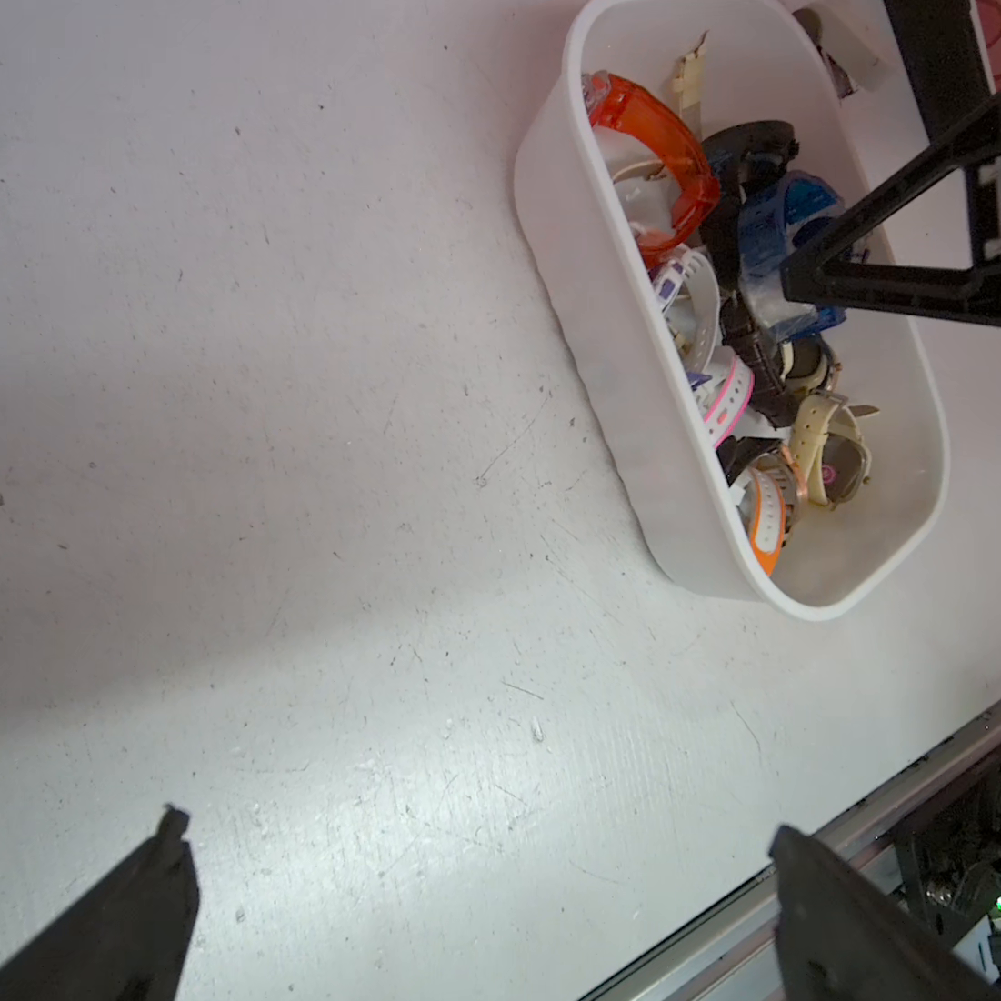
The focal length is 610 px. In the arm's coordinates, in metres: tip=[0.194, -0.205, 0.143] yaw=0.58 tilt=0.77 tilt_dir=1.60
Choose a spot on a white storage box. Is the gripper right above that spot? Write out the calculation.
White storage box: at (766, 78)
Where the gripper would land: (302, 741)
Offset right in the image ≈ 0.191 m
Offset up in the image ≈ 0.278 m
Image right, in the arm's axes = (cos(yaw), sin(yaw)) = (cos(0.58), sin(0.58)) = (0.836, 0.548)
Image up, in the arm's axes = (-sin(yaw), cos(yaw)) = (-0.548, 0.836)
Move = offset right × image right + offset up × image up = 0.191 × (0.836, 0.548) + 0.278 × (-0.548, 0.836) = (0.007, 0.337) m
Target = tip + move = (0.194, -0.205) + (0.007, 0.337) = (0.201, 0.132) m
Length of the move = √(0.007² + 0.337²) = 0.337 m
Lined up (within 0.02 m)? 0.337 ≥ 0.02, so no
